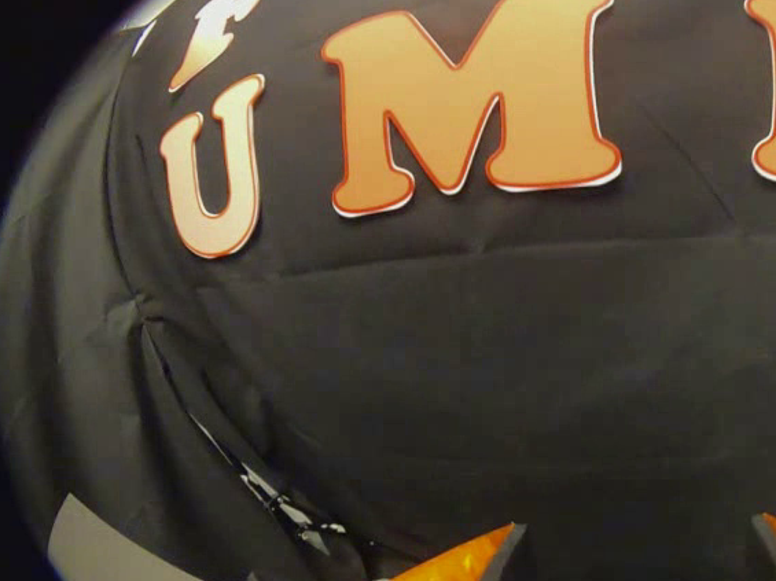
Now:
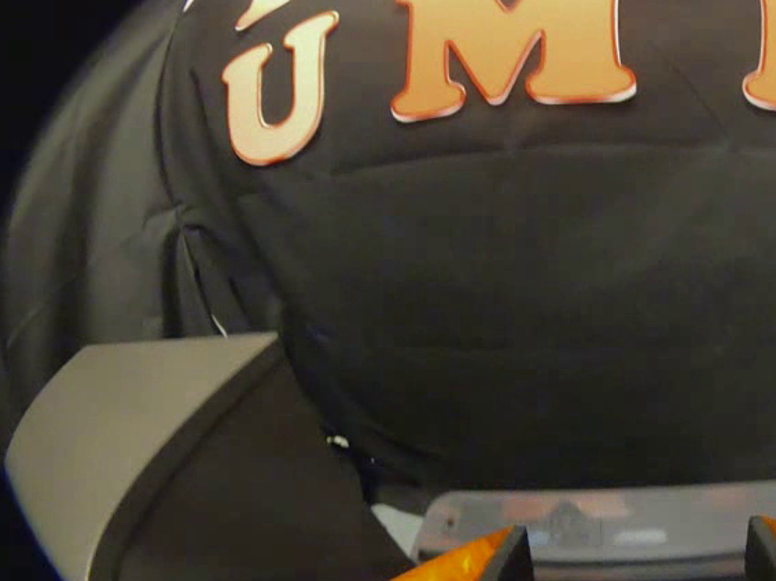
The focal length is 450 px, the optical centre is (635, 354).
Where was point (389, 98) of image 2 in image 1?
[328, 188]
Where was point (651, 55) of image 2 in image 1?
[638, 119]
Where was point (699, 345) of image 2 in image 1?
[707, 450]
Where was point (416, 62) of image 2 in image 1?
[353, 142]
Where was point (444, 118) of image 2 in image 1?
[393, 213]
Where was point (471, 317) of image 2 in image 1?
[456, 431]
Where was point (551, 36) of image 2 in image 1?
[512, 100]
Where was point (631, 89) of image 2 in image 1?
[615, 169]
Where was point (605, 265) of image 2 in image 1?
[598, 378]
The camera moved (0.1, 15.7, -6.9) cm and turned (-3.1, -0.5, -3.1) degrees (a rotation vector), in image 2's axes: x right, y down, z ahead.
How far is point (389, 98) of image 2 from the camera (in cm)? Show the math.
Same point in image 1: (328, 188)
Lens distortion: too large to triangulate
Depth by eye ≈ 51.1 cm
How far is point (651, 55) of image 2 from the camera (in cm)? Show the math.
Same point in image 1: (638, 119)
Lens distortion: too large to triangulate
Depth by eye ≈ 50.4 cm
